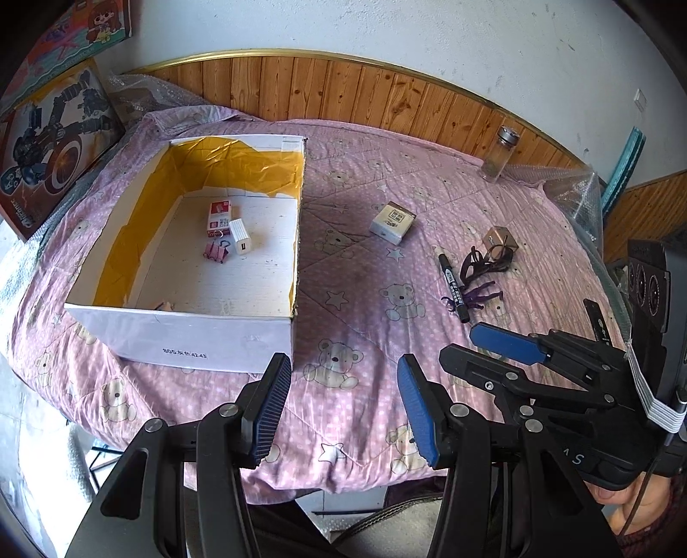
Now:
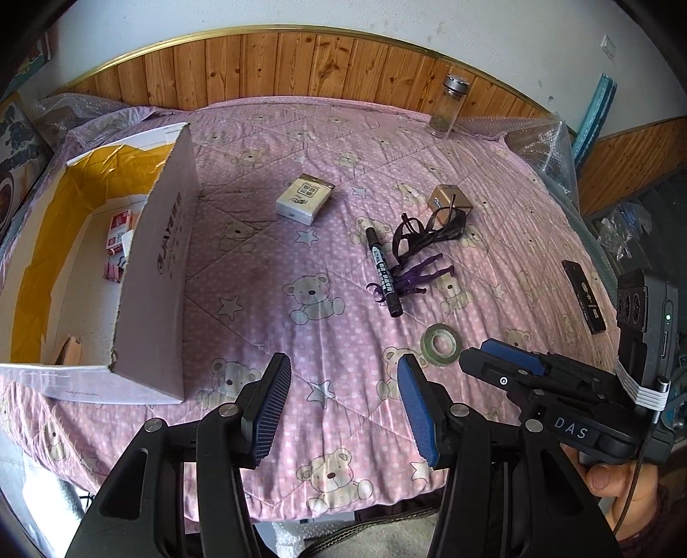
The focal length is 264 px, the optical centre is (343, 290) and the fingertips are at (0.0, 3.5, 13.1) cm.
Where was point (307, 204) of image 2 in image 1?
[397, 227]
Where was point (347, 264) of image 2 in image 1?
[426, 280]
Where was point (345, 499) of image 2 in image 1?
[420, 462]
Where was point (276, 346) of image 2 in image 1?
[375, 334]
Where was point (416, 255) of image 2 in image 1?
[475, 280]
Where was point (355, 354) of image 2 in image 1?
[433, 348]
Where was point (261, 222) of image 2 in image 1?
[357, 235]
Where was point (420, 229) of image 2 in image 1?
[480, 260]
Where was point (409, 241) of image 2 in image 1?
[474, 268]
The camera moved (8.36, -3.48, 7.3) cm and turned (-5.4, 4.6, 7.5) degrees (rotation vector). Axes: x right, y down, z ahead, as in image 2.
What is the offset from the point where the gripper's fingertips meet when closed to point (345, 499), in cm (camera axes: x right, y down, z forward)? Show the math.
Match in image 1: (420, 462)
Lens distortion: too large to triangulate
Estimated depth ≈ 18.0 cm
Right of the camera ≈ 0.1 cm
Down from the camera ≈ 18.4 cm
Offset = (right, down, depth) - fingertips = (0.1, 18.4, 18.0) - (0.0, 3.5, 13.1) = (0.1, 14.9, 4.9) cm
Between the fingers? no
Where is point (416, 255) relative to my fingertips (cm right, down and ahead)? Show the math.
Match in image 1: (475, 280)
Lens distortion: too large to triangulate
Estimated depth ≈ 34.2 cm
Right of the camera ≈ 9.7 cm
Down from the camera ≈ -4.8 cm
Offset = (right, down, depth) - fingertips = (9.7, -4.8, 34.2) - (0.0, 3.5, 13.1) = (9.7, -8.3, 21.1) cm
Between the fingers? no
